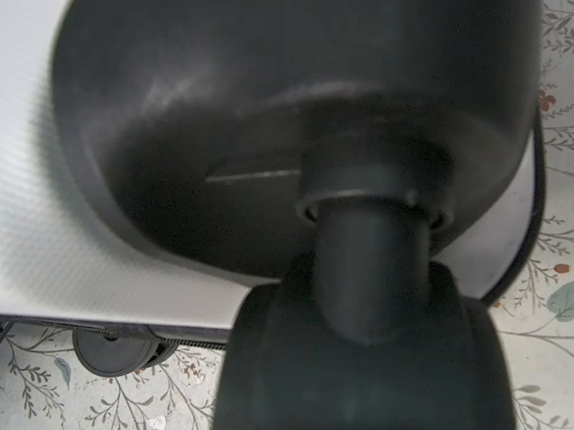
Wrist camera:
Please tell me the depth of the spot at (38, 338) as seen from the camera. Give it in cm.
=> about 38.1 cm
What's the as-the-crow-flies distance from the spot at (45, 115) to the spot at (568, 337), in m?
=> about 0.258 m
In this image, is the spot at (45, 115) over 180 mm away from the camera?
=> no
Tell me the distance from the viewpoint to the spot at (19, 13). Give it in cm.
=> about 8.2 cm
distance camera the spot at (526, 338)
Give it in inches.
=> about 8.7 in
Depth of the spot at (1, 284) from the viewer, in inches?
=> about 3.1 in
